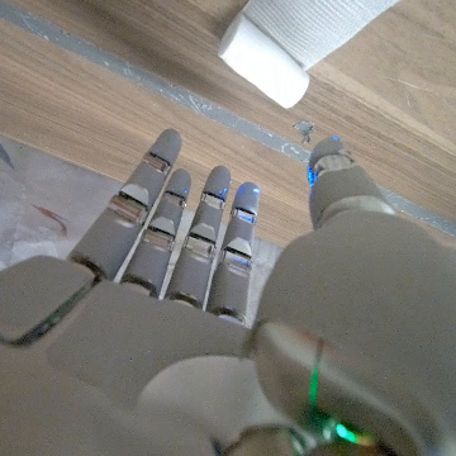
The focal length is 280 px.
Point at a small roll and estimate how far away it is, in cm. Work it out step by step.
Pixel: (266, 61)
Endpoints: (227, 33), (301, 96)
Apparent size = √((301 - 227)² + (96 - 33)²) = 97 px
Real size ≈ 5.4 cm
Depth = focal length × real size / apparent size = 280 × 5.4 / 97 = 15.6 cm
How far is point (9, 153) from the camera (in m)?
0.417
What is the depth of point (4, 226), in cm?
39.9
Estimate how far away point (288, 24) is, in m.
0.151
